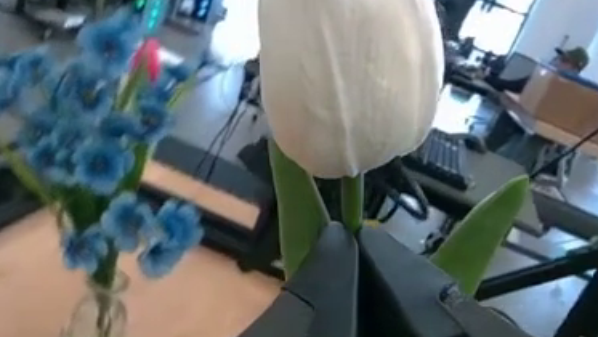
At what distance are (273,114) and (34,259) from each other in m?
0.617

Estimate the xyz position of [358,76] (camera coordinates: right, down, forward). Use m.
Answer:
(0.011, -0.018, 0.099)

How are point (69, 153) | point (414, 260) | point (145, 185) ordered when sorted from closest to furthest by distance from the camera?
point (414, 260)
point (69, 153)
point (145, 185)

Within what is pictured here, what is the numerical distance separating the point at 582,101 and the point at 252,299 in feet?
6.727

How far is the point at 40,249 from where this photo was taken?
0.641 meters

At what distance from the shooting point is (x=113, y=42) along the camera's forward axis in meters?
0.333

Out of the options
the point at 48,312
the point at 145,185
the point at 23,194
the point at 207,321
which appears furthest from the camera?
the point at 145,185

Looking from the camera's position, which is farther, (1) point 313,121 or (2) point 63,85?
(2) point 63,85

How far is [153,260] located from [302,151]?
241mm

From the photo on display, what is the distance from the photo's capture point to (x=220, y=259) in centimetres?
76.3

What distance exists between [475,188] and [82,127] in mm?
1133

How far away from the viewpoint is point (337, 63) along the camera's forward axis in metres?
0.098

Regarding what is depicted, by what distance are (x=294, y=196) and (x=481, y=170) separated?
1489mm

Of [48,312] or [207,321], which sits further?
[207,321]

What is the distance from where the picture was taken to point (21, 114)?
36.1 centimetres

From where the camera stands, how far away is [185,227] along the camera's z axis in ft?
1.077

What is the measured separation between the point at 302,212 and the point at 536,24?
555.2cm

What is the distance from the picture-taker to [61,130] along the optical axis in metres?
0.360

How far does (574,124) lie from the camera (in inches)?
89.01

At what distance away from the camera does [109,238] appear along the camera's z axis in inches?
12.42

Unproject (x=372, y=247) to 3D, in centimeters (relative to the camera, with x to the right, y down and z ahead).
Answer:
(1.3, 1.4, 9.0)

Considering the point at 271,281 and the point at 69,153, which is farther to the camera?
the point at 271,281

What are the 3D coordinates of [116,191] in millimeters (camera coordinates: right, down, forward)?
(-130, 17, 371)
